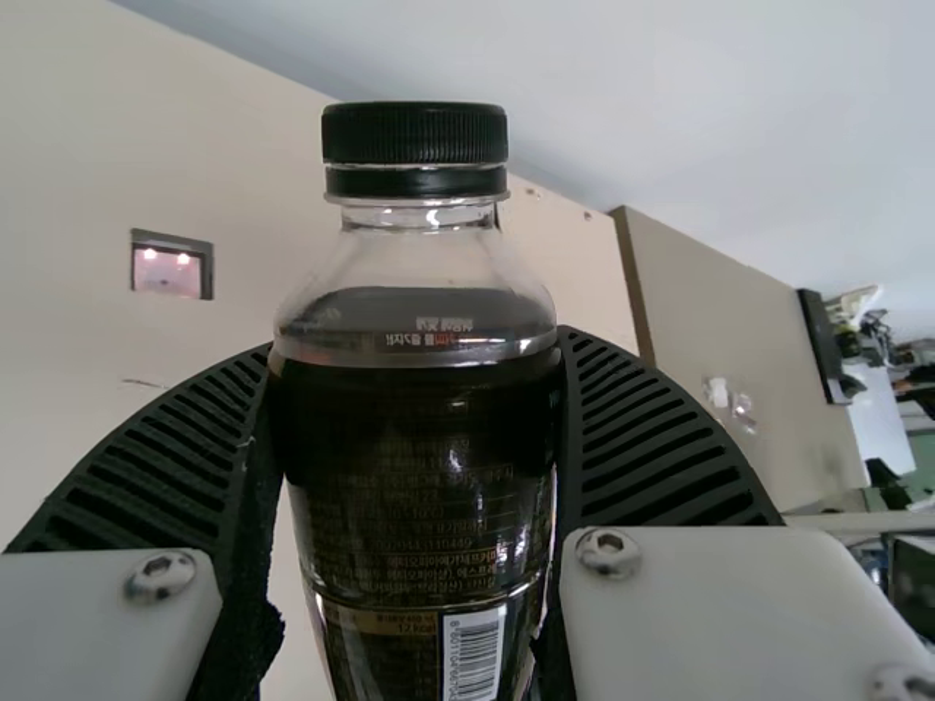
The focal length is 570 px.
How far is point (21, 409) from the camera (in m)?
0.36
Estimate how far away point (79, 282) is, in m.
0.40
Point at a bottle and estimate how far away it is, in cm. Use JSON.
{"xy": [414, 358], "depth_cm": 9.9}
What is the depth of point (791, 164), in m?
0.90
